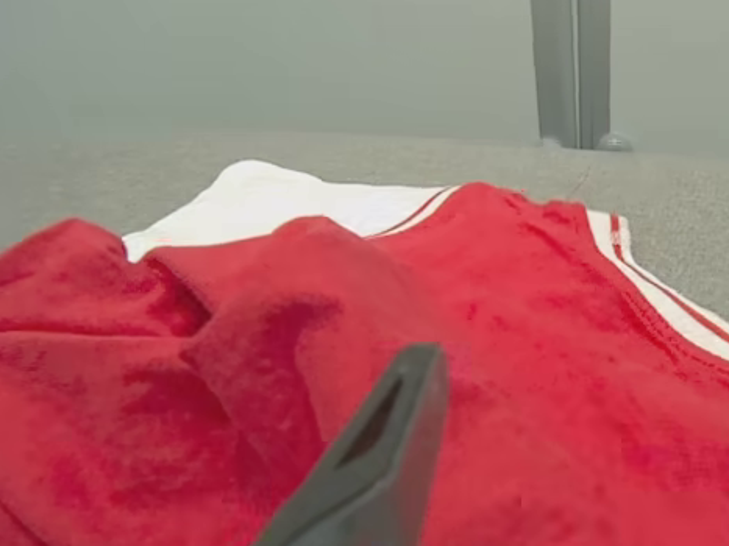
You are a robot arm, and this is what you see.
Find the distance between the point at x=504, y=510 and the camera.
about 6.2 in
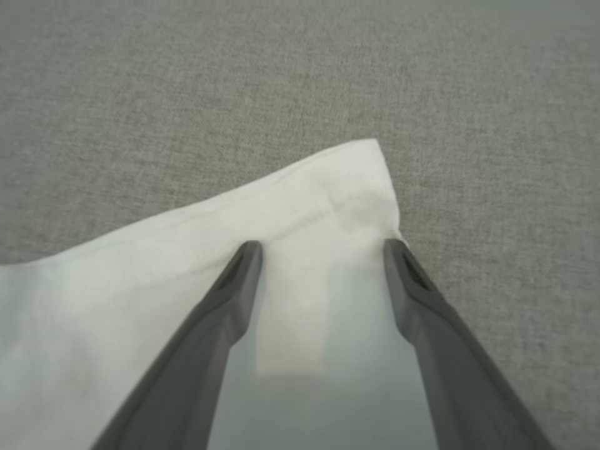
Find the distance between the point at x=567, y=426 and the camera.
about 3.5 in
